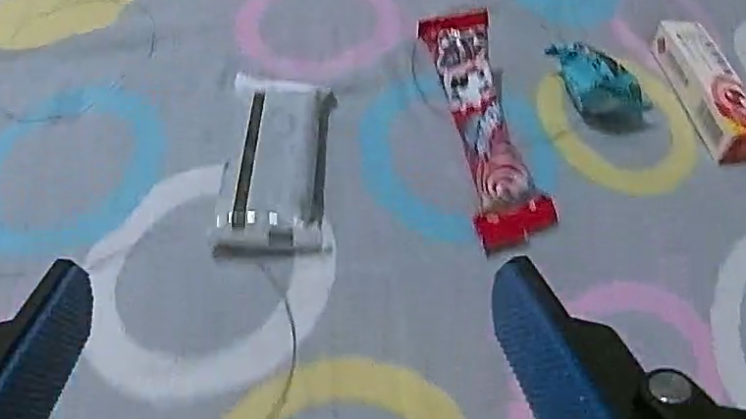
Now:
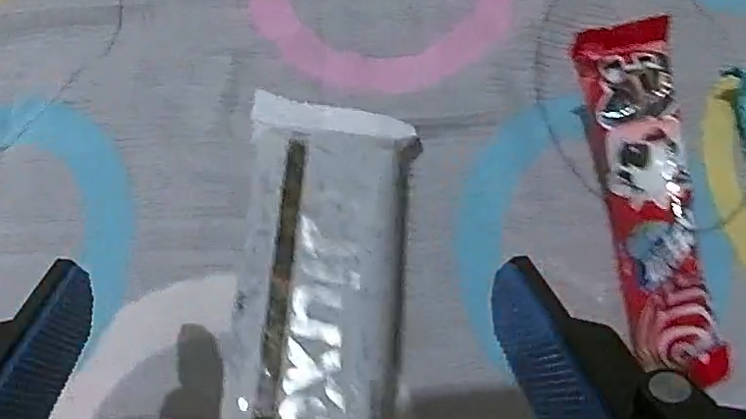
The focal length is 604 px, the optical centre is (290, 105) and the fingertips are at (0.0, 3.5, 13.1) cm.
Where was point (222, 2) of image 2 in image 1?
[217, 35]
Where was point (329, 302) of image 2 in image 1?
[276, 167]
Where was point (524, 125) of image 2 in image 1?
[403, 87]
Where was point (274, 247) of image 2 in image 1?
[244, 142]
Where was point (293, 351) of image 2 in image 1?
[254, 189]
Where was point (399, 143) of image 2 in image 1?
[319, 93]
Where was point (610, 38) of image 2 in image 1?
[445, 23]
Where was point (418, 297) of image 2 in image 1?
[336, 177]
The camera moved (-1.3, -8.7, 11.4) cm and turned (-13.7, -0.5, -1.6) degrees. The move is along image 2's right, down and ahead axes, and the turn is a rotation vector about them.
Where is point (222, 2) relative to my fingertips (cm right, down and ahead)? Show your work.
In image 1: (217, 35)
Lens distortion: small
Corrected for the turn = (217, 35) rotated by (13.7, 0.5, 1.6) degrees = (222, -121)
Shift in y = -121 - 2 = -123 px
Pixels from centre = -121 - 105 = -226 px
Depth = (focal length * move down - pixels from centre * move ahead) / shift = (604 * (-8.7) - (-226) * 11.4) / (-123) = (-5254.8 - (-2576.4)) / (-123) = -2678.4 / (-123) = 21.8 cm
Right of the camera = (x - centre x) * depth / focal length = (222 - 290) * 21.8 / 604 = -2.5 cm
Down from the camera = (y - centre y) * depth / focal length = (2 - 105) * 21.8 / 604 = -3.7 cm
From the fingertips = (right, down, depth) - fingertips = (-2.5, -3.7, 21.8) - (0.0, 3.5, 13.1) = (-2.5, -7.2, 8.7) cm
Between the fingers? no
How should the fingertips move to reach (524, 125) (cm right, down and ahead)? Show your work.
In image 1: (403, 87)
Lens distortion: small
Corrected for the turn = (403, 87) rotated by (13.7, 0.5, 1.6) degrees = (415, -58)
Shift in y = -58 - 125 = -183 px
Pixels from centre = -58 - 105 = -163 px
Depth = (focal length * move down - pixels from centre * move ahead) / shift = (604 * (-8.7) - (-163) * 11.4) / (-183) = (-5254.8 - (-1858.2)) / (-183) = -3396.6 / (-183) = 18.6 cm
Right of the camera ~ 7.6 cm
Down from the camera ~ 0.6 cm
From the fingertips = (right, down, depth) - fingertips = (7.6, 0.6, 18.6) - (0.0, 3.5, 13.1) = (7.6, -2.9, 5.5) cm
Between the fingers? no
